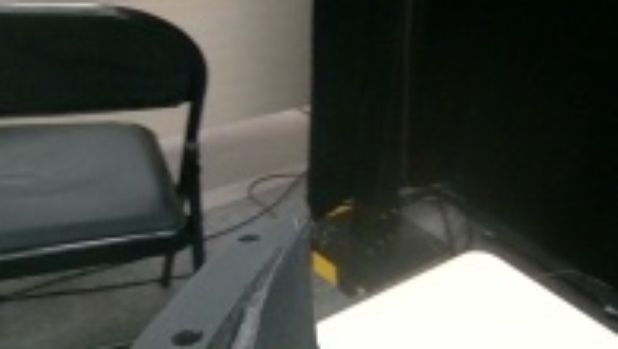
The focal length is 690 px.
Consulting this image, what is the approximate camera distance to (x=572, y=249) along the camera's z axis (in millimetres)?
1398

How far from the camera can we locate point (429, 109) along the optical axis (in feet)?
5.360

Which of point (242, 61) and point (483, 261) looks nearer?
point (483, 261)

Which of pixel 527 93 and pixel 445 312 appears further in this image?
pixel 527 93

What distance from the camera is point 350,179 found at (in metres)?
1.668

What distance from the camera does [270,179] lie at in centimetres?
204.0

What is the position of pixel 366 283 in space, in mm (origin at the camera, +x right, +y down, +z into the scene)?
(130, 245, 1537)

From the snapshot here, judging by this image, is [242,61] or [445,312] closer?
[445,312]

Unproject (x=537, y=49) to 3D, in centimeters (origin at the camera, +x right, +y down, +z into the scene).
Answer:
(45.8, -25.5, 134.5)

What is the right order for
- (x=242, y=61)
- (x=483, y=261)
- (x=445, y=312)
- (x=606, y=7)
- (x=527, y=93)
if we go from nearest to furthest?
(x=445, y=312) < (x=483, y=261) < (x=606, y=7) < (x=527, y=93) < (x=242, y=61)

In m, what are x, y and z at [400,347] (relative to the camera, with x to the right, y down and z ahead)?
(0.075, 0.142, 0.556)

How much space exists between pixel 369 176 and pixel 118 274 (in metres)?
0.605

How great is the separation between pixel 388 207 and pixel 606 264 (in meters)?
0.574

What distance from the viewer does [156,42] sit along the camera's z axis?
3.104 feet

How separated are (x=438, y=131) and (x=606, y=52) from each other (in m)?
0.492

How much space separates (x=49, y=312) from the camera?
1533 mm

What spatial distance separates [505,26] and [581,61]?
0.190 meters

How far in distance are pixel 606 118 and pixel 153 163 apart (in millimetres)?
832

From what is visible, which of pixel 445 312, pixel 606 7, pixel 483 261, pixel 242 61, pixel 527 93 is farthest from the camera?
pixel 242 61

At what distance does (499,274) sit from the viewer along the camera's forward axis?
2.123 feet

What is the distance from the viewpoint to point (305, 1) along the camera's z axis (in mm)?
1782

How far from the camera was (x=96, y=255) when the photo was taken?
1085 mm

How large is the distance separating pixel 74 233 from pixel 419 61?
863 millimetres
